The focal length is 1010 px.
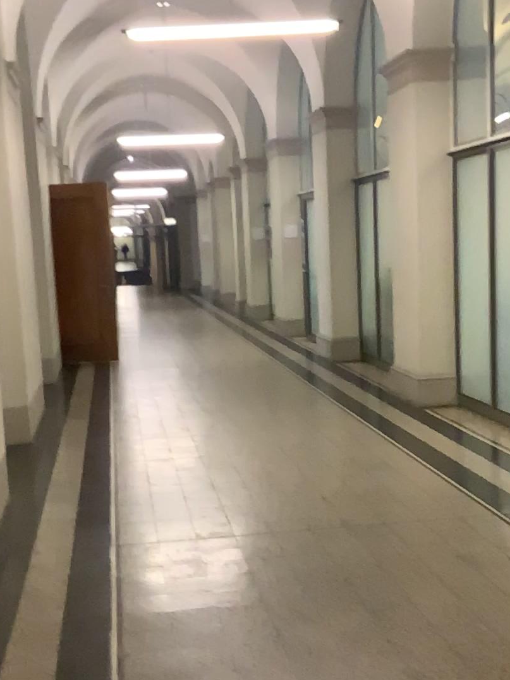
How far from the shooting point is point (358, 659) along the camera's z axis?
354cm

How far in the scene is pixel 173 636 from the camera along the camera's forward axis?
381cm

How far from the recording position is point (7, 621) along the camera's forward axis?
4059 mm

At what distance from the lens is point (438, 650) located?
3.59 meters

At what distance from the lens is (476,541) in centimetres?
479
